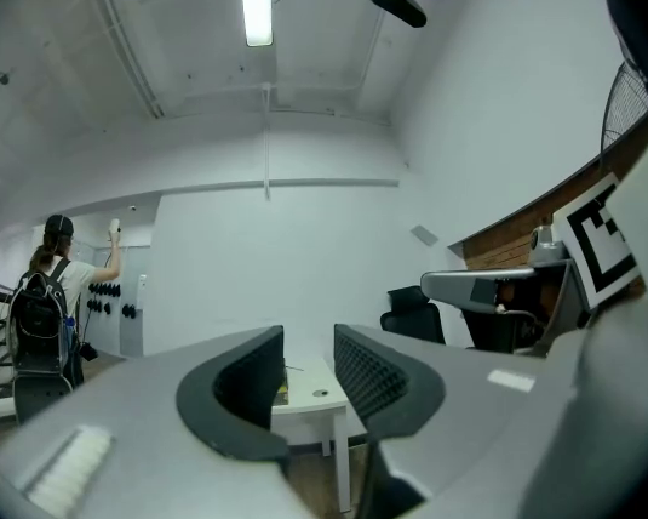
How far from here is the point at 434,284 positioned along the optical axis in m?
0.156

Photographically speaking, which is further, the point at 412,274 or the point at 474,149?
the point at 412,274

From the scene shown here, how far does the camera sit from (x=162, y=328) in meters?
1.033

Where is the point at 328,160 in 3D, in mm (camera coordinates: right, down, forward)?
(53, -913, 1543)

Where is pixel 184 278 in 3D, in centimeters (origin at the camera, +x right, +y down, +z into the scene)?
(-102.6, 16.1, 115.0)

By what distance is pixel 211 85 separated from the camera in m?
1.276

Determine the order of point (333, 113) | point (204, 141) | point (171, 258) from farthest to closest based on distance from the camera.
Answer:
point (333, 113) → point (204, 141) → point (171, 258)

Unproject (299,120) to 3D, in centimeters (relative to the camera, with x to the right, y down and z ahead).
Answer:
(-24.7, -148.5, 162.2)

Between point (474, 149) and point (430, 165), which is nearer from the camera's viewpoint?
point (474, 149)

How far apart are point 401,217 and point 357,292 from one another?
0.820 metres

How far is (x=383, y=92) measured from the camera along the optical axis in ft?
5.066

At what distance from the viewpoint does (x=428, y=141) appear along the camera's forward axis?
4.476 feet

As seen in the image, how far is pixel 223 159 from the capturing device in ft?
4.556

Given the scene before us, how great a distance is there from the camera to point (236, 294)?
1206 mm

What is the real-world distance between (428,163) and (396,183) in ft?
1.182

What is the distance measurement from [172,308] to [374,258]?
5.239 feet

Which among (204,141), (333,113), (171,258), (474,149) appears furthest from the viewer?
(333,113)

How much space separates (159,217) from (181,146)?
82.3 centimetres

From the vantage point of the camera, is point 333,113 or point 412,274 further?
point 333,113

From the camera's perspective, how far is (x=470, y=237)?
119.9 cm

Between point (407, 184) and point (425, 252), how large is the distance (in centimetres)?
69.1

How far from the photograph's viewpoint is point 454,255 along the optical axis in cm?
141.6

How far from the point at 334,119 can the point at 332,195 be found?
103.5cm
